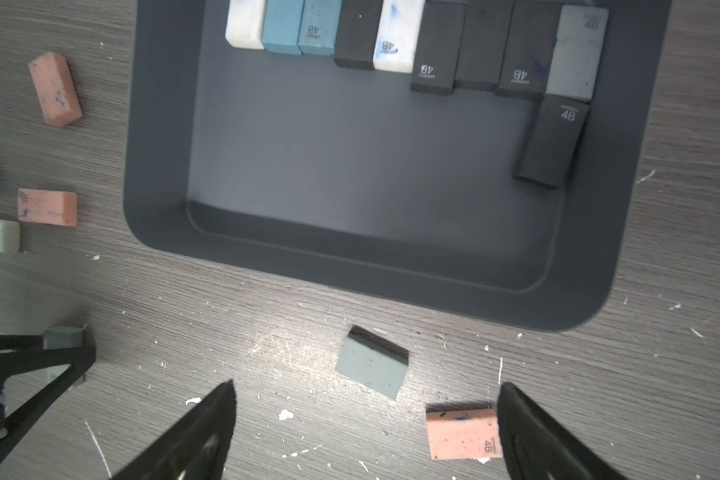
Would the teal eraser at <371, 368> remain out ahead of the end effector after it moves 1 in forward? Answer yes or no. yes
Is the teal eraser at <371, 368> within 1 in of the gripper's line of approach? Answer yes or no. no
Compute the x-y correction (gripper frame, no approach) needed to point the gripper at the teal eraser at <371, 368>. 0.1 in to the left, 2.4 in down
